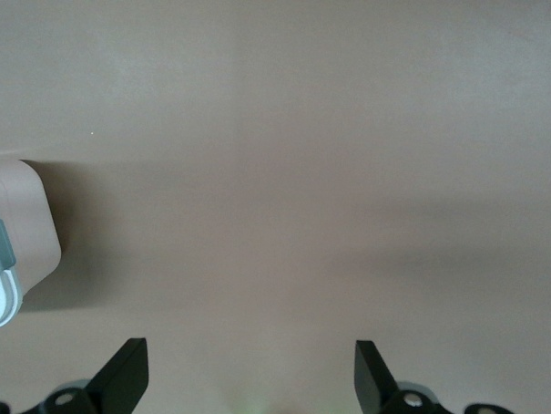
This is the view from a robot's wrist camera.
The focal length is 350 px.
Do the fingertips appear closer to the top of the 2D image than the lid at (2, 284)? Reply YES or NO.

NO

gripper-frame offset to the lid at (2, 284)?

33.7cm to the left; 5.4cm down; 27.6cm forward

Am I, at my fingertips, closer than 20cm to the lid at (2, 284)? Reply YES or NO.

NO

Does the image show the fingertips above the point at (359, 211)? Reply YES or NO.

NO

